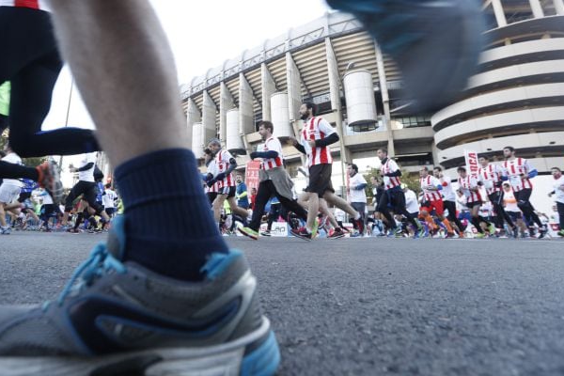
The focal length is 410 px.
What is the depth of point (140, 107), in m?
1.18
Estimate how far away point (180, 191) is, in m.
1.19
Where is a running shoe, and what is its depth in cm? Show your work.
Location: (51, 180)
Opposite edges: (44, 161), (58, 203)
Apparent size = √((58 − 44)² + (203 − 161)²) = 44 px
True size ≈ 24.3 cm
Depth = focal length × true size / apparent size = 410 × 24.3 / 44 = 226.4 cm
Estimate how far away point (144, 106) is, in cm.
118.4
